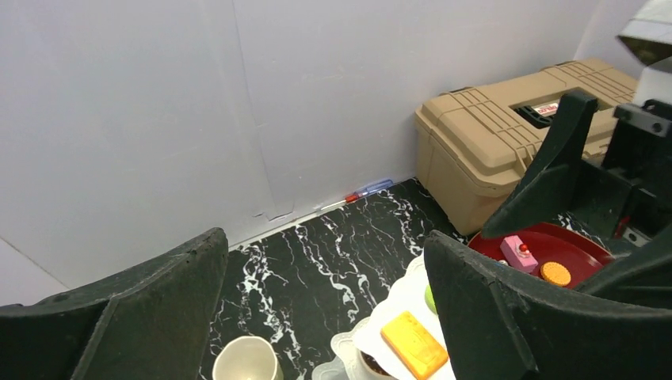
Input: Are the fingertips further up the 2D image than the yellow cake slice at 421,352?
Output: yes
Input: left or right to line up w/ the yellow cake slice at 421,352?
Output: right
